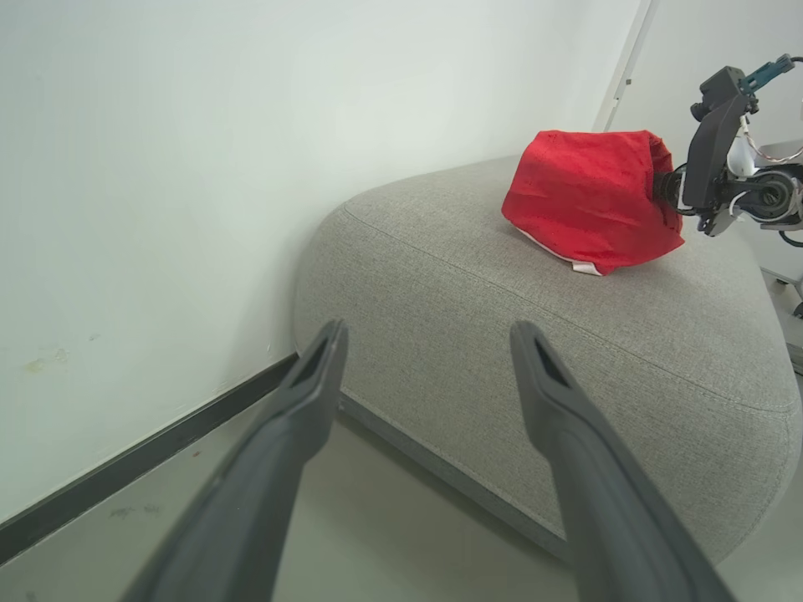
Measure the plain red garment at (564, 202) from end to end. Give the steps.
True size: about 14.7 cm
Edges: (504, 202), (664, 203)
Size in pixels = sqrt((664 - 504)^2 + (203 - 202)^2) = 160 px
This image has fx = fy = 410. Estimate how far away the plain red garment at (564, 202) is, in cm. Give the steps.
Distance = focal length * true size / size in pixels = 410 * 14.7 / 160 = 37.7 cm
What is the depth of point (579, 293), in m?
0.393
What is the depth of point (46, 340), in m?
0.333
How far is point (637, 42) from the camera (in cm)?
132.0
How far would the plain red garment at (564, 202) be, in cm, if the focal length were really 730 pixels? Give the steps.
Distance = focal length * true size / size in pixels = 730 * 14.7 / 160 = 67.1 cm
